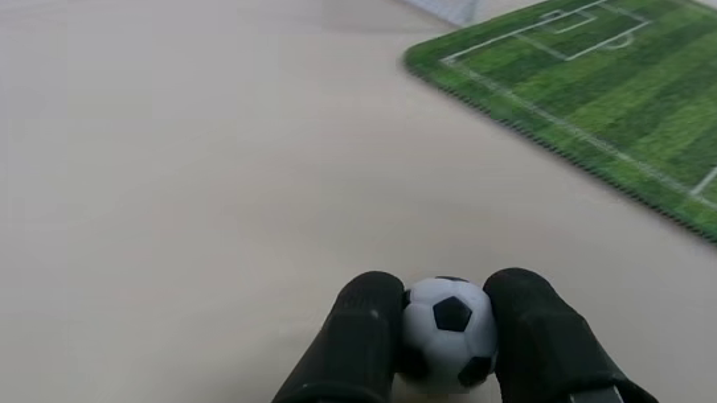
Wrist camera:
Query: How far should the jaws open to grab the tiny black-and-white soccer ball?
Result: Maybe 1.6 cm.
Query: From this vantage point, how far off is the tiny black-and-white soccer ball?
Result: It's roughly 8.7 cm from the lens.
